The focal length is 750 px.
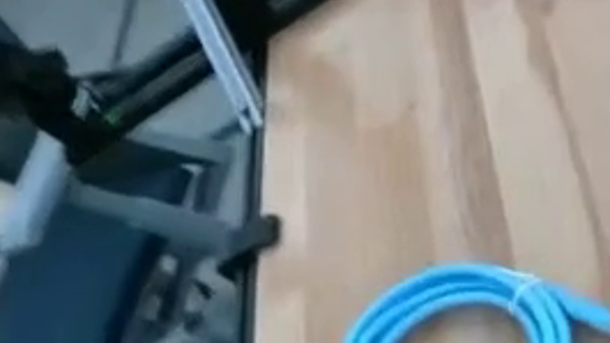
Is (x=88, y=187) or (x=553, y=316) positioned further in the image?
(x=88, y=187)

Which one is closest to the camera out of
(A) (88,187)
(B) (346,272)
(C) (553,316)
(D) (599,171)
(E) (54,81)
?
(C) (553,316)

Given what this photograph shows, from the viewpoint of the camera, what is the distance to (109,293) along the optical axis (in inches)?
47.23

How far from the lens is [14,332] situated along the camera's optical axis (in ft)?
4.432

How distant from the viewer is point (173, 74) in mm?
782

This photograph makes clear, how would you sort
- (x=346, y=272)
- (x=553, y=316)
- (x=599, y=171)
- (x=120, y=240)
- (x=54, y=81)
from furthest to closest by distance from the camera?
(x=120, y=240) > (x=54, y=81) > (x=346, y=272) > (x=599, y=171) > (x=553, y=316)

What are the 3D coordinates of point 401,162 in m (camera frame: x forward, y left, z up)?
(0.513, -0.064, 0.005)

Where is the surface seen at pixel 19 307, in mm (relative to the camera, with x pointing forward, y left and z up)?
(1385, 558, -264)

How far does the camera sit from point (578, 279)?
1.250 feet

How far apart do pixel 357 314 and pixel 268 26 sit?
0.346 m

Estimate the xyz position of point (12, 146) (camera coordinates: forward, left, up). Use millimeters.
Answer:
(1384, 558, 48)

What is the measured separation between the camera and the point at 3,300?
145.7cm

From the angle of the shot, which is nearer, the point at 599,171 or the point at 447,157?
the point at 599,171

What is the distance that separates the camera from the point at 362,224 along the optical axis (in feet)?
1.646

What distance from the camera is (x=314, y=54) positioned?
66.0 centimetres

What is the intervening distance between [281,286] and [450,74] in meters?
0.186

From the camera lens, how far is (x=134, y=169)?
1.287 m

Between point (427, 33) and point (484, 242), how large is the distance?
20.2 centimetres

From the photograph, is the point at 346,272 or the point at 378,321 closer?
the point at 378,321

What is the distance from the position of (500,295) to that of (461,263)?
0.174ft

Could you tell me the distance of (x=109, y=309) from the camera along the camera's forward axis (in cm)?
118.3

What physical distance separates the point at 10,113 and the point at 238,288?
0.379m

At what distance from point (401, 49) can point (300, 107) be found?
0.320ft
